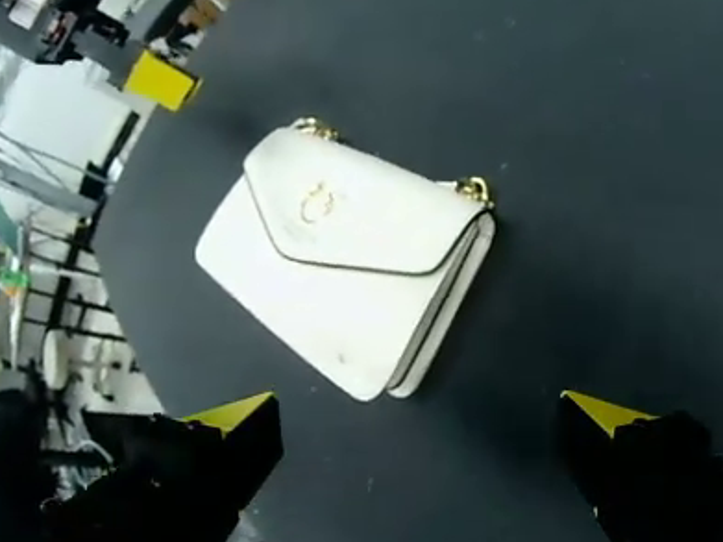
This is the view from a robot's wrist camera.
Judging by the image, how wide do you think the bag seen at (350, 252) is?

It measures about 13.1 cm.

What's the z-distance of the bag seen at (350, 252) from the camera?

The depth is 23.1 cm.

